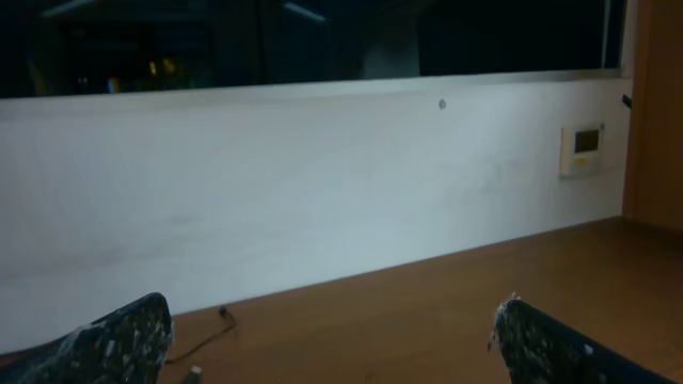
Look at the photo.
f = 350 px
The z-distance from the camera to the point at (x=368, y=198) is 27.6 in.
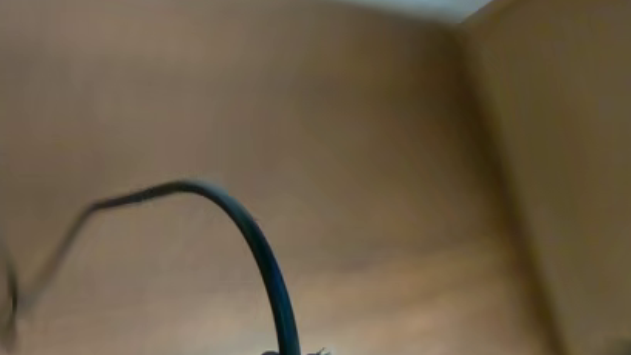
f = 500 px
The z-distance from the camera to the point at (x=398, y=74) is 32.2 in.
